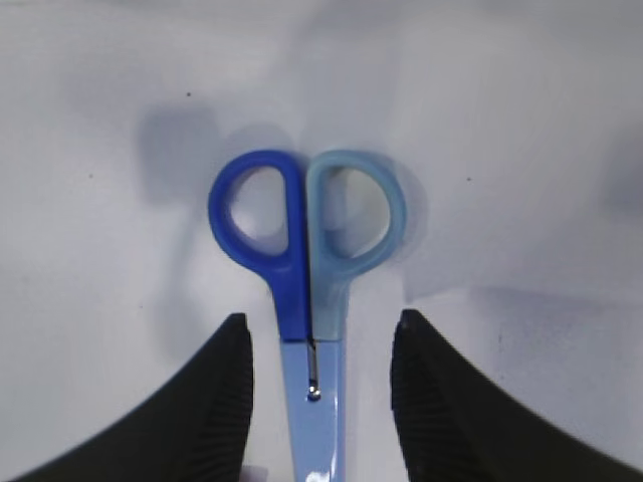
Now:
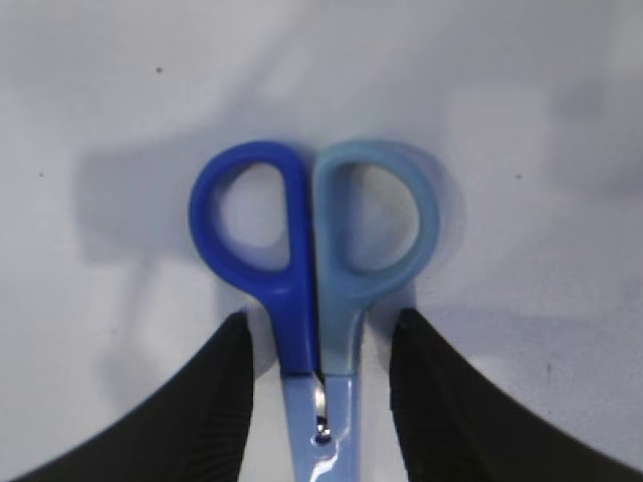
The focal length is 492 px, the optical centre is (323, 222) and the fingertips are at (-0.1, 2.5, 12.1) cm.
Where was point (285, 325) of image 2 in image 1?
[284, 299]
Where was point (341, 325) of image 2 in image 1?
[329, 299]
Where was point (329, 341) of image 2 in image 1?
[319, 313]
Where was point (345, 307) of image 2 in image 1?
[332, 285]
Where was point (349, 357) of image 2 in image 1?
[336, 326]
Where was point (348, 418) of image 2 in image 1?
[335, 378]
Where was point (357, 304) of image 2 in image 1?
[342, 282]
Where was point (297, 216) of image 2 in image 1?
[294, 210]
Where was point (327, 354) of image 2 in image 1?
[317, 324]
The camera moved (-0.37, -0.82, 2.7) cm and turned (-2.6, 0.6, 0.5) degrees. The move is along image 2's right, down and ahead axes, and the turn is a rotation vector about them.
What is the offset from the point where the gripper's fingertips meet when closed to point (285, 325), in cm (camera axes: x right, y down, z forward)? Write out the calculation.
Match in image 1: (284, 299)
Lens distortion: small
Corrected for the turn = (284, 299) rotated by (2.6, -0.6, -0.5) degrees = (280, 277)
Parallax in y = 277 - 325 = -48 px
Pixels from centre = 277 - 222 = 55 px
Depth = (focal length × move down - pixels from centre × move ahead) / parallax = (492 × (-0.82) - 55 × 2.7) / (-48) = (-403.44 - 148.5) / (-48) = -551.94 / (-48) = 11.5 cm
Right of the camera = (x - centre x) × depth / focal length = (285 - 323) × 11.5 / 492 = -0.9 cm
Down from the camera = (y - centre y) × depth / focal length = (325 - 222) × 11.5 / 492 = 2.4 cm
Offset = (right, down, depth) - fingertips = (-0.9, 2.4, 11.5) - (-0.1, 2.5, 12.1) = (-0.8, -0.1, -0.6) cm
Would the fingertips close on that exact spot? yes
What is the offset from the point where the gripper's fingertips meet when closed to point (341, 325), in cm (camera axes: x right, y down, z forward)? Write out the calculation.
Match in image 1: (329, 299)
Lens distortion: small
Corrected for the turn = (329, 299) rotated by (2.6, -0.6, -0.5) degrees = (324, 276)
Parallax in y = 276 - 325 = -49 px
Pixels from centre = 276 - 222 = 54 px
Depth = (focal length × move down - pixels from centre × move ahead) / parallax = (492 × (-0.82) - 54 × 2.7) / (-49) = (-403.44 - 145.8) / (-49) = -549.24 / (-49) = 11.2 cm
Right of the camera = (x - centre x) × depth / focal length = (341 - 323) × 11.2 / 492 = 0.4 cm
Down from the camera = (y - centre y) × depth / focal length = (325 - 222) × 11.2 / 492 = 2.3 cm
Offset = (right, down, depth) - fingertips = (0.4, 2.3, 11.2) - (-0.1, 2.5, 12.1) = (0.5, -0.2, -0.9) cm
Would the fingertips close on that exact spot? yes
